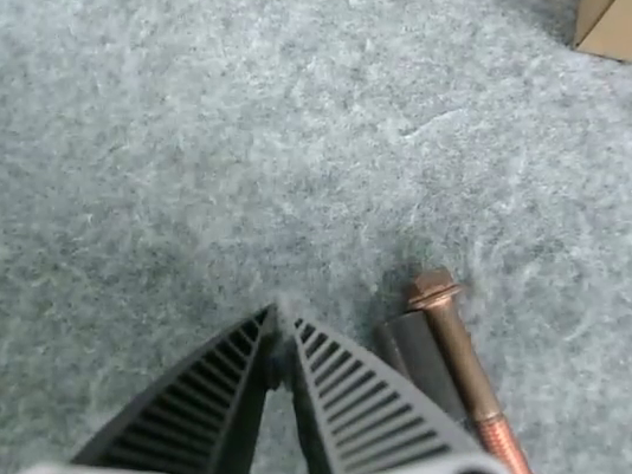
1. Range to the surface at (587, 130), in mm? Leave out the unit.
195
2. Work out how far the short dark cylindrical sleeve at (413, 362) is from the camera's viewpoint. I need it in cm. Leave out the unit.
15
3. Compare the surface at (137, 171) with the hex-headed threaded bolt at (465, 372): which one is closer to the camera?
hex-headed threaded bolt at (465, 372)
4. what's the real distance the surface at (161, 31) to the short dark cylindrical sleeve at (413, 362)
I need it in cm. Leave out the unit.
15
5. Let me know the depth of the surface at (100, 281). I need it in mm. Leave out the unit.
169
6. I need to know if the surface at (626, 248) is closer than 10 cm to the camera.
no
